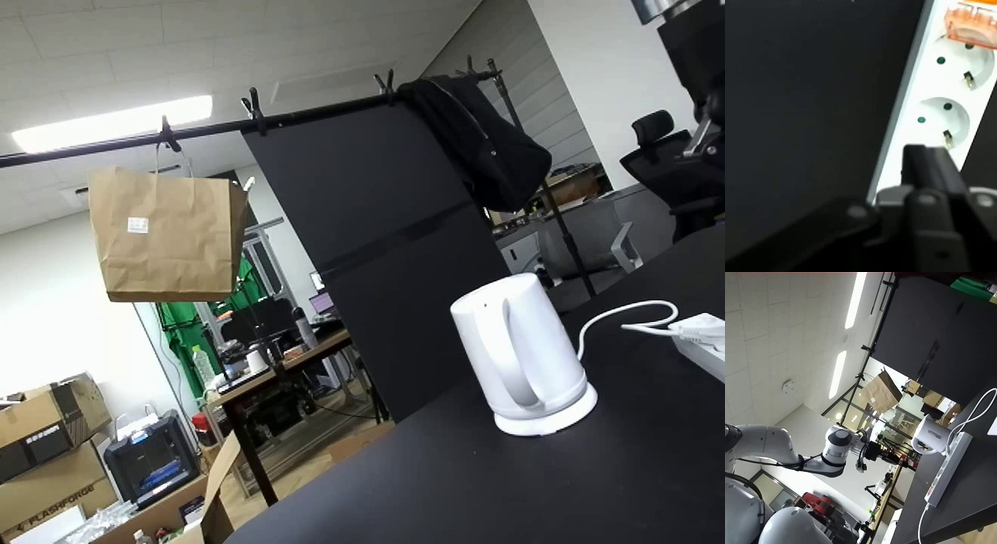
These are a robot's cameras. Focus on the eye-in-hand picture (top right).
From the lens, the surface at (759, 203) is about 39.9 cm away.
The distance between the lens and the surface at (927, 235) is 10.6 cm.
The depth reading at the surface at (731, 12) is 32.5 cm.
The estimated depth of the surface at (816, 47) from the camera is 33.5 cm.
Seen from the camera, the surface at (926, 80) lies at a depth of 31.2 cm.
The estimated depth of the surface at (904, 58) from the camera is 33.7 cm.
